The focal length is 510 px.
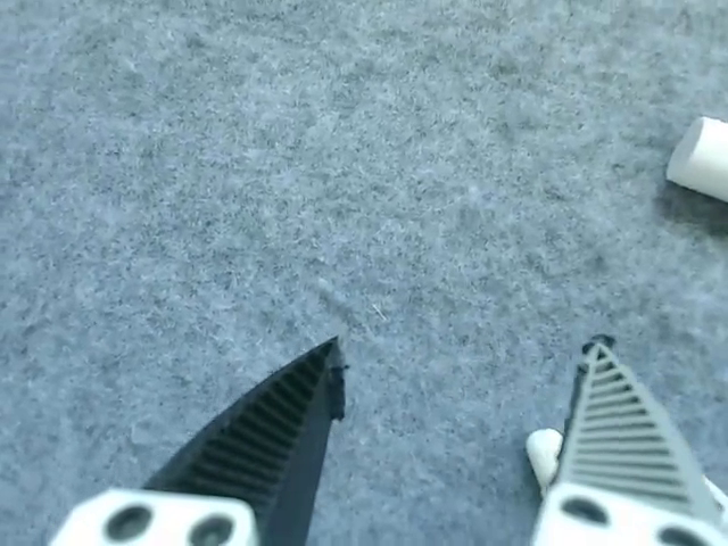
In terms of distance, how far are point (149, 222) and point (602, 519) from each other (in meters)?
0.17

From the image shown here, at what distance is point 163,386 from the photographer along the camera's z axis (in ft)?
0.57

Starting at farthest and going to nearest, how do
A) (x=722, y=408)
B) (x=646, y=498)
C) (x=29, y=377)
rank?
(x=29, y=377)
(x=722, y=408)
(x=646, y=498)

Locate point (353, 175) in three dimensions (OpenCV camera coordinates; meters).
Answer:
(-0.004, -0.034, 0.184)

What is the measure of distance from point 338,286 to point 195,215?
0.06m

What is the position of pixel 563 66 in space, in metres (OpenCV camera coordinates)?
(0.071, -0.074, 0.185)

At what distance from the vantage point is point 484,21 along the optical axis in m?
0.19

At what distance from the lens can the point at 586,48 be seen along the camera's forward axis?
186 millimetres

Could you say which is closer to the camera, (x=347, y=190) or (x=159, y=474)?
(x=159, y=474)

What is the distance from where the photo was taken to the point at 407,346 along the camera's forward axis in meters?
0.17

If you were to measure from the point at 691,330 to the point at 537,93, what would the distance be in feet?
0.31

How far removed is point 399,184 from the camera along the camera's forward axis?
0.18 metres

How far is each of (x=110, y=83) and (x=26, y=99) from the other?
1.44 inches

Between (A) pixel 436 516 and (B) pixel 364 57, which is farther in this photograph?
(B) pixel 364 57

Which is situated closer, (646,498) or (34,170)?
(646,498)

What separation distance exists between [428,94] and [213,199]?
88 millimetres

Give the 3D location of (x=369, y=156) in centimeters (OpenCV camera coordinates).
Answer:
(0.2, -4.2, 18.5)

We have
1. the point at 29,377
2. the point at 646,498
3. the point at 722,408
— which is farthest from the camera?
the point at 29,377

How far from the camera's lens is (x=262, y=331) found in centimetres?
17.4

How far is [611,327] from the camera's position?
6.36 inches

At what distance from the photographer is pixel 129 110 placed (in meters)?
0.20

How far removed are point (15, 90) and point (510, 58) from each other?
0.20 meters

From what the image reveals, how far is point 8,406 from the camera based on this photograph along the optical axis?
179 millimetres
